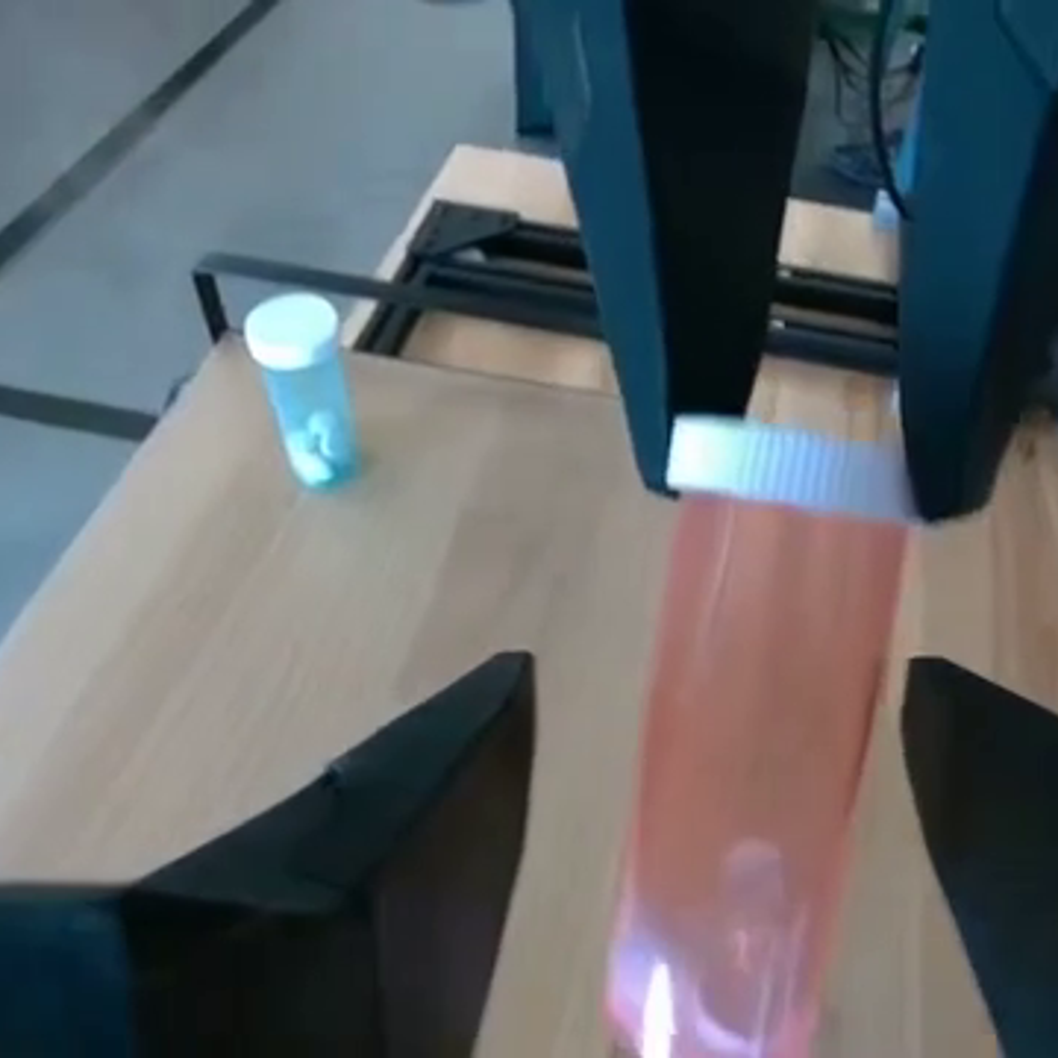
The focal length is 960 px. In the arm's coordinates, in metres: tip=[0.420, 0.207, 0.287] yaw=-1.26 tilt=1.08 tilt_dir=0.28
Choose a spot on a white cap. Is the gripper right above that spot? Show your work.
White cap: at (295, 318)
Where the gripper would land: (737, 702)
Gap right in the picture ≈ -0.113 m
Gap up in the picture ≈ 0.179 m
Picture right, in the arm's axes = (cos(yaw), sin(yaw)) = (cos(-1.26), sin(-1.26)) = (0.306, -0.952)
Picture up, in the arm's axes = (-sin(yaw), cos(yaw)) = (0.952, 0.306)
Move = gap right × picture right + gap up × picture up = -0.113 × (0.306, -0.952) + 0.179 × (0.952, 0.306) = (0.136, 0.162) m
Target = tip + move = (0.420, 0.207) + (0.136, 0.162) = (0.556, 0.369) m
Length of the move = √(0.136² + 0.162²) = 0.212 m
Lined up (within 0.02 m)? 0.212 ≥ 0.02, so no
